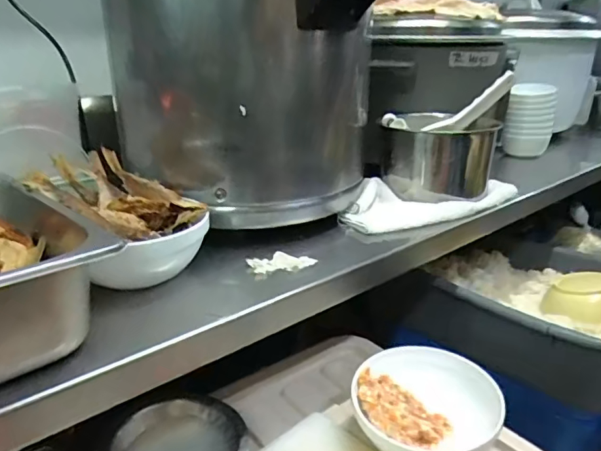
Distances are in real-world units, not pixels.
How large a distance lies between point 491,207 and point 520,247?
0.389 meters

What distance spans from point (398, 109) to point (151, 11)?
0.464m

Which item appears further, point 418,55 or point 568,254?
point 568,254

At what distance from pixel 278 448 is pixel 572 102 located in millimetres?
1123

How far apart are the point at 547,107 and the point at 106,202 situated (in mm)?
1048

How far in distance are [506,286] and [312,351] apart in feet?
1.509

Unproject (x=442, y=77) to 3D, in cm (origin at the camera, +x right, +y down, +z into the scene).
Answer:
(24.7, -25.7, 85.2)

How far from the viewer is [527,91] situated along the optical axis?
3.817 ft

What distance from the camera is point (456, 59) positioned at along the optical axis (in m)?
0.848

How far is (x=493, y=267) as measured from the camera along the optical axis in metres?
1.026

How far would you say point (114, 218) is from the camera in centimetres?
53.3

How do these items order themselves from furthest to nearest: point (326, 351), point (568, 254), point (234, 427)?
1. point (568, 254)
2. point (326, 351)
3. point (234, 427)

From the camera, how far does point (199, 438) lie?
569mm

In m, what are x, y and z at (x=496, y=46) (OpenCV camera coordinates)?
(0.367, -0.336, 0.918)

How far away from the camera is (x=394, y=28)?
860 millimetres

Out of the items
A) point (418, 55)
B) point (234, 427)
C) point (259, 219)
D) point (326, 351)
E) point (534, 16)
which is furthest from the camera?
point (534, 16)

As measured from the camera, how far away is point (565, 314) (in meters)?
0.833

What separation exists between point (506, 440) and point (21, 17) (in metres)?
0.861

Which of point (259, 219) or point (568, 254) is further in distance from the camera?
point (568, 254)

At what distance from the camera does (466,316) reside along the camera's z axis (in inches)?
30.51

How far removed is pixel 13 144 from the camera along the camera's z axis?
0.601 meters

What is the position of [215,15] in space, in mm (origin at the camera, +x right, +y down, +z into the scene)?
(-102, -251, 587)
